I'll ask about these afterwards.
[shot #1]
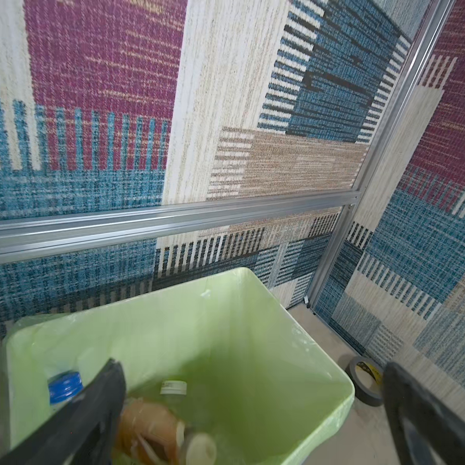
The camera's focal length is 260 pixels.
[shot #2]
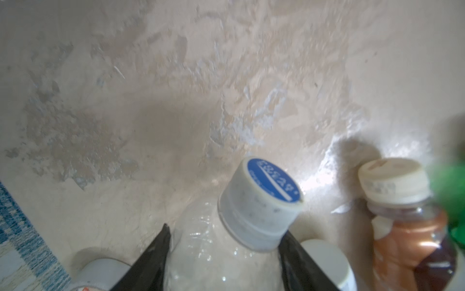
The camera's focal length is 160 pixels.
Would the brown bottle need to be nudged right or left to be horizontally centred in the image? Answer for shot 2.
left
